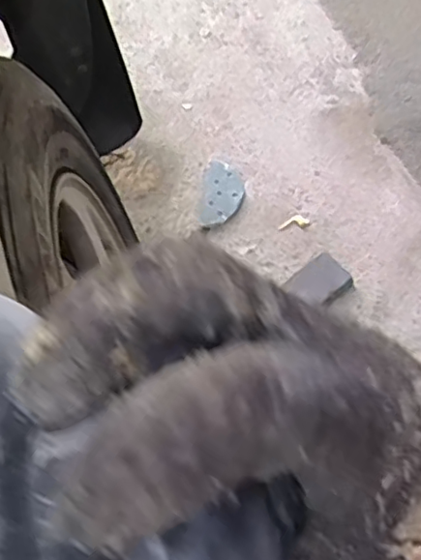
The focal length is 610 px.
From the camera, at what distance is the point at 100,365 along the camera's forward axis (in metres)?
0.138

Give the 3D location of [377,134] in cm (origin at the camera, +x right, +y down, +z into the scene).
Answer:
(31.4, -26.8, 112.7)

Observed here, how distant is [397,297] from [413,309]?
3.3cm

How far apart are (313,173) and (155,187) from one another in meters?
0.290

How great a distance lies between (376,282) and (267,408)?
36.06 inches

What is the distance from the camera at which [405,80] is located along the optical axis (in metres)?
1.156

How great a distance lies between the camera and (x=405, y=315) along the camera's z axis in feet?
3.111

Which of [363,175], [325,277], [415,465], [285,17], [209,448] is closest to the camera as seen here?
[209,448]

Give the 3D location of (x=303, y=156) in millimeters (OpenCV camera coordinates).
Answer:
(174, -225, 1120)

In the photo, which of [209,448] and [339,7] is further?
[339,7]

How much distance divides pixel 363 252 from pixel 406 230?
88 mm

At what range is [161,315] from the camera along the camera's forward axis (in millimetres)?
140

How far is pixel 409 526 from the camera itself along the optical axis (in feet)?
0.476

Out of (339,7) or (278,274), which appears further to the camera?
(339,7)

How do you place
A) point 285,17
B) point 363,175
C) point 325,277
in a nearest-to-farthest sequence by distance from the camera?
point 325,277 < point 363,175 < point 285,17

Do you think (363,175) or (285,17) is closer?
(363,175)

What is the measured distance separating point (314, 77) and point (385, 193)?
0.313 metres

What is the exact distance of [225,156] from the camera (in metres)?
1.137

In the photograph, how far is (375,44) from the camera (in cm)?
123.2

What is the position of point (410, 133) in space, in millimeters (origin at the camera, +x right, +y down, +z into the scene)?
(367, -264, 1098)

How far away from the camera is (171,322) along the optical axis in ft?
0.463

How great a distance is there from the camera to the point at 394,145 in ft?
3.620

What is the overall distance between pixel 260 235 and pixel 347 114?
0.313 meters
